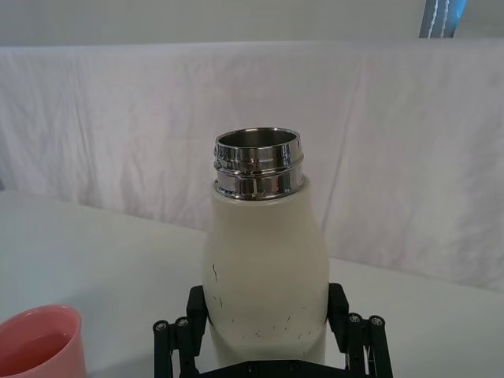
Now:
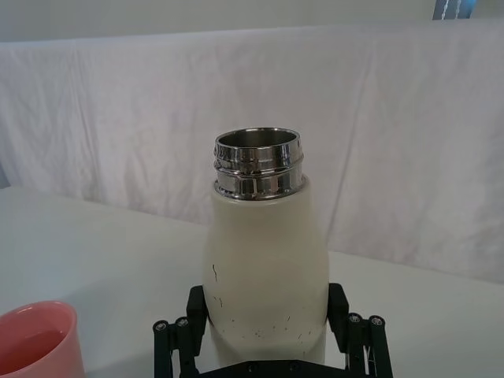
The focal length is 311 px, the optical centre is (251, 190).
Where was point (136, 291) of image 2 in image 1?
[134, 295]
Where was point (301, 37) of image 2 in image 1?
[295, 51]
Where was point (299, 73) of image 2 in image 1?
[293, 85]
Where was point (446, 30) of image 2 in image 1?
[431, 48]
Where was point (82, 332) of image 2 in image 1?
[82, 335]
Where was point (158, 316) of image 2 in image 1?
[156, 318]
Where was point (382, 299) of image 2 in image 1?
[370, 302]
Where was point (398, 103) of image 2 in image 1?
[386, 116]
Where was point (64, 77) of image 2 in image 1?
[61, 82]
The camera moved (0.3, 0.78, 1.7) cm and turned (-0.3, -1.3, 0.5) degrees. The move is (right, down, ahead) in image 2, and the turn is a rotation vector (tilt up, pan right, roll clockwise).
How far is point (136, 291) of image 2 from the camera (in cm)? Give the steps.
In image 1: (134, 295)
Lens distortion: small
Without the rotation = (134, 295) rotated by (0.3, 1.3, -0.5) degrees = (143, 293)
Parallax in x = 143 - 136 = 7 px, too small to triangulate
Depth by eye ≈ 38.5 cm
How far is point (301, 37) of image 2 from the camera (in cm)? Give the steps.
In image 1: (295, 51)
Lens distortion: small
Without the rotation = (295, 51) rotated by (0.3, 1.3, -0.5) degrees = (301, 48)
Parallax in y = 48 - 37 = 11 px
Pixels from centre = 48 - 190 = -142 px
Depth = (focal length · move down - pixels from centre · move ahead) / parallax = (311 · 0.78 - (-142) · 1.7) / 11 = (242.58 - (-241.4)) / 11 = 483.98 / 11 = 44.0 cm
